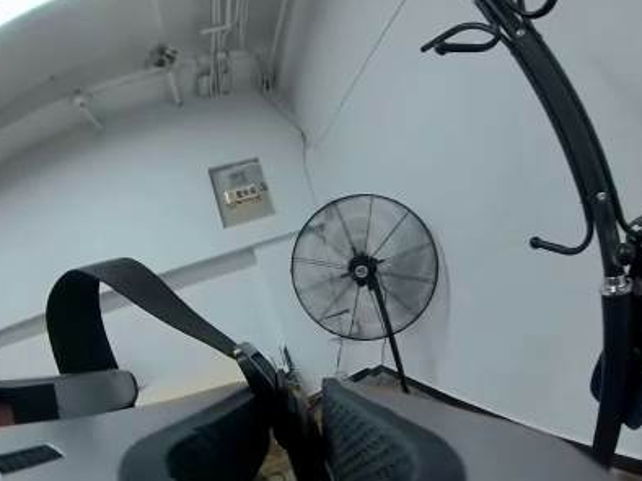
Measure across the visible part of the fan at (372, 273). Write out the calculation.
True size ≈ 85.8 cm
Edges: (307, 222), (422, 312)
Size in pixels = √((422 - 307)² + (312 - 222)²) = 146 px
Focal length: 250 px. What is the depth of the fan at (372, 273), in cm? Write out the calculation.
Depth = focal length × true size / size in pixels = 250 × 85.8 / 146 = 146.9 cm
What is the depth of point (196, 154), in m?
2.132
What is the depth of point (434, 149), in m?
1.067
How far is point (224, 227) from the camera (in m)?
2.148
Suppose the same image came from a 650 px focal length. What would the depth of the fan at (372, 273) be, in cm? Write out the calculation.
Depth = focal length × true size / size in pixels = 650 × 85.8 / 146 = 382.0 cm
